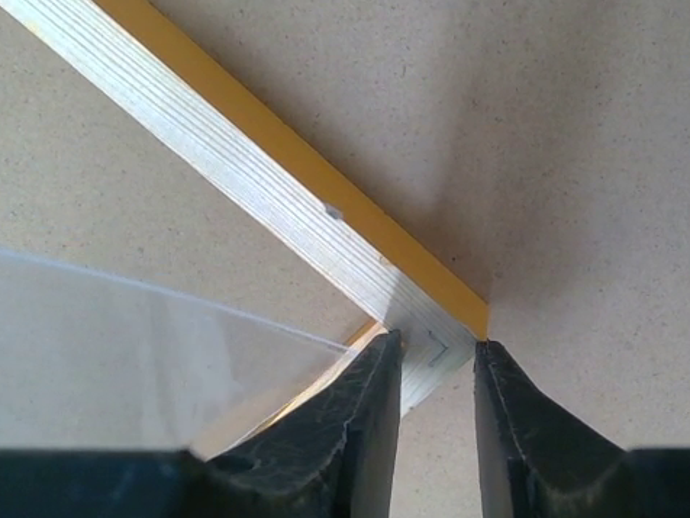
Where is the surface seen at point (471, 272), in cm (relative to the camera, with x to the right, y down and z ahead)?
(3.3, 0.3, 16.1)

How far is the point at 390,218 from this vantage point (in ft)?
0.520

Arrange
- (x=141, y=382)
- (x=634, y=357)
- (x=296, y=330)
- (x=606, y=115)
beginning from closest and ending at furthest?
(x=606, y=115)
(x=634, y=357)
(x=296, y=330)
(x=141, y=382)

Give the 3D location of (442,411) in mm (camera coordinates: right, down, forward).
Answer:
(29, 45, 181)

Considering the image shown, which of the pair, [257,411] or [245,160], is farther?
[257,411]

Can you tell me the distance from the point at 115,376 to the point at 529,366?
4.89 inches

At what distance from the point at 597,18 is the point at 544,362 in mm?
89

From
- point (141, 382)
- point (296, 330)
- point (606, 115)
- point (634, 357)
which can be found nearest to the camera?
point (606, 115)

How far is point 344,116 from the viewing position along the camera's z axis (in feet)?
0.499

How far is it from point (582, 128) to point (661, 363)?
0.069 meters

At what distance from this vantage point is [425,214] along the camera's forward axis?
157mm

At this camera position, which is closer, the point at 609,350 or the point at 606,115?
the point at 606,115

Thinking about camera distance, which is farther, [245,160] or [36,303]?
[36,303]

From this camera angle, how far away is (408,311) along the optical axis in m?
0.147

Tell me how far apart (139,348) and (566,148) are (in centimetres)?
13.4

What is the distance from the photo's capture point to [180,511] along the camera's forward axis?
0.124 ft

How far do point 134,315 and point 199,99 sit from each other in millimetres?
77

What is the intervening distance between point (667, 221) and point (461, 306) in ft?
0.179

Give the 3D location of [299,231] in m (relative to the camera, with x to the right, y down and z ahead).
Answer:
(-0.010, -0.006, 0.145)

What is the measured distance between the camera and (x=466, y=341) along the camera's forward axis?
14.8 cm

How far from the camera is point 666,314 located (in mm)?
152

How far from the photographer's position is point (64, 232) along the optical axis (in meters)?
0.185

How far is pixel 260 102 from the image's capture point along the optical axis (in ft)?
0.511
